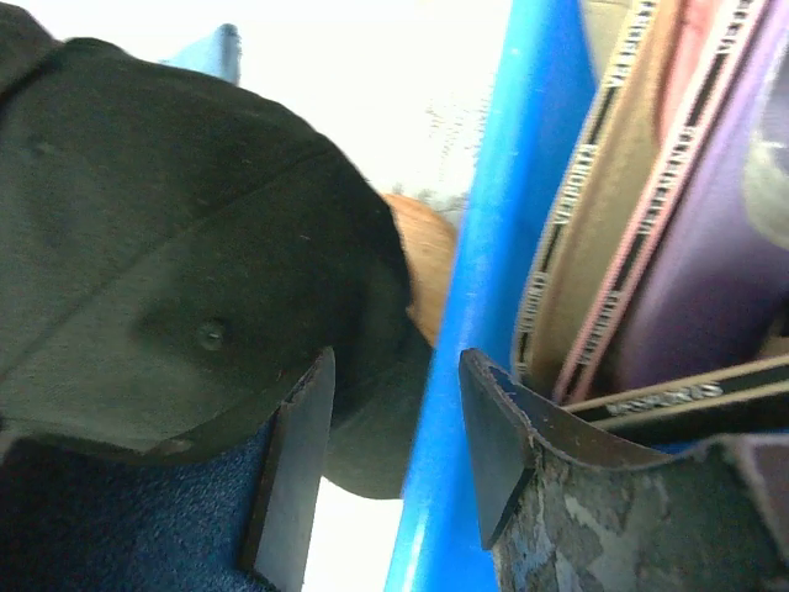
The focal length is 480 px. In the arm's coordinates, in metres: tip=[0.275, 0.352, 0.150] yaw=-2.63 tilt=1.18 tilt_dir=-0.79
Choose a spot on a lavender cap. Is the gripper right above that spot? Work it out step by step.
Lavender cap: at (698, 234)
Where the gripper would land: (425, 366)
Error right in the image ≈ 0.083 m
Error up in the image ≈ 0.028 m
Image right, in the arm's axes = (cos(yaw), sin(yaw)) = (cos(-2.63), sin(-2.63)) = (-0.872, -0.490)
Image up, in the arm's axes = (-sin(yaw), cos(yaw)) = (0.490, -0.872)
Move = error right × image right + error up × image up = 0.083 × (-0.872, -0.490) + 0.028 × (0.490, -0.872) = (-0.059, -0.065) m
Goal = tip + move = (0.275, 0.352) + (-0.059, -0.065) = (0.216, 0.287) m
Distance to move = √((-0.059)² + (-0.065)²) = 0.088 m
Lined up (within 0.02 m)? 0.088 ≥ 0.02, so no
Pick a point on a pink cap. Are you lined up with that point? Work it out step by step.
Pink cap: at (634, 246)
Where the gripper would land: (425, 366)
Error right in the image ≈ 0.070 m
Error up in the image ≈ 0.025 m
Image right, in the arm's axes = (cos(yaw), sin(yaw)) = (cos(-2.63), sin(-2.63)) = (-0.872, -0.490)
Image up, in the arm's axes = (-sin(yaw), cos(yaw)) = (0.490, -0.872)
Move = error right × image right + error up × image up = 0.070 × (-0.872, -0.490) + 0.025 × (0.490, -0.872) = (-0.049, -0.056) m
Goal = tip + move = (0.275, 0.352) + (-0.049, -0.056) = (0.226, 0.296) m
Distance to move = √((-0.049)² + (-0.056)²) = 0.074 m
Lined up (within 0.02 m)? 0.074 ≥ 0.02, so no
